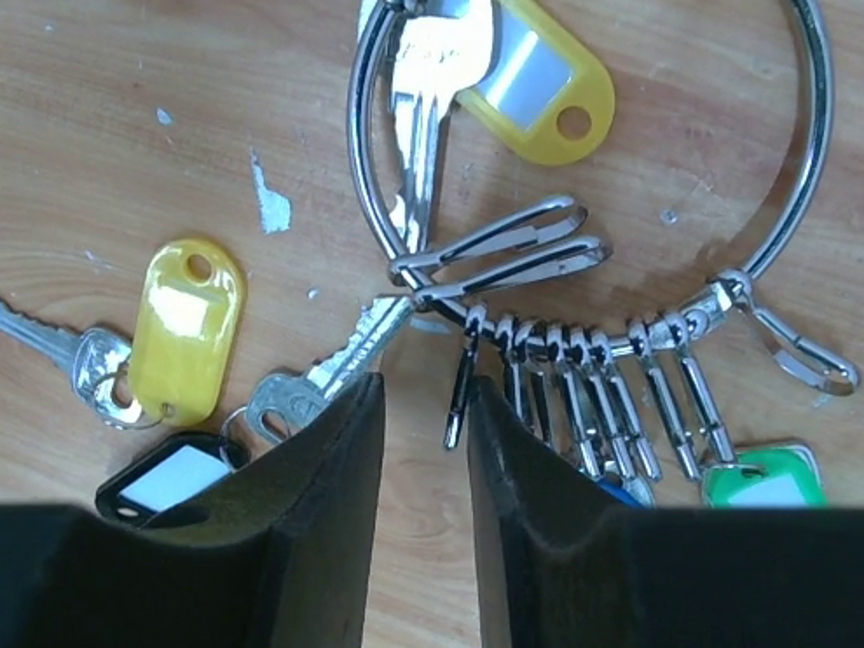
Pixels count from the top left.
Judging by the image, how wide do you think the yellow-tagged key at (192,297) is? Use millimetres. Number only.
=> 23
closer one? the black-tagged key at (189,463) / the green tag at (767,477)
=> green tag
